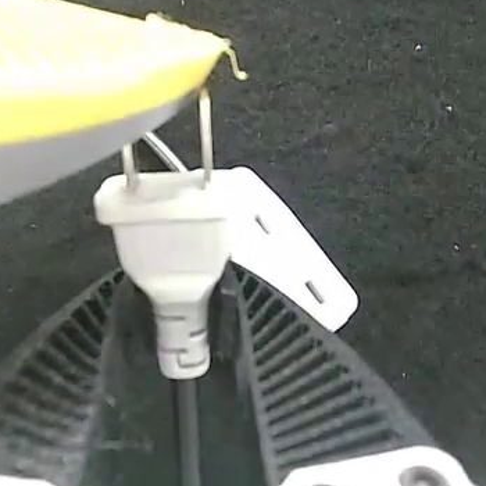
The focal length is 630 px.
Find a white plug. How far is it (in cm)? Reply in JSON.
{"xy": [165, 217], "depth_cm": 10.9}
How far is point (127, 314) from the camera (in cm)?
11.2
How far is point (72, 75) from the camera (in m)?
0.070
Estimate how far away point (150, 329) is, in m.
0.121
